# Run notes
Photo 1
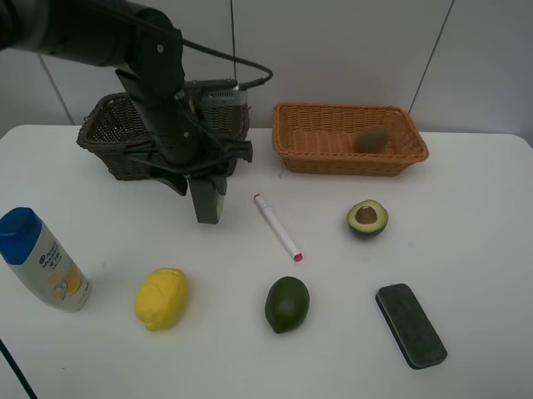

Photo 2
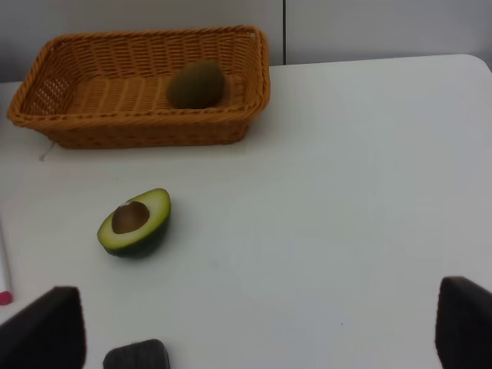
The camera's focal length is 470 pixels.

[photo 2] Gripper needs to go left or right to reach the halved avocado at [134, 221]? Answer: Left.
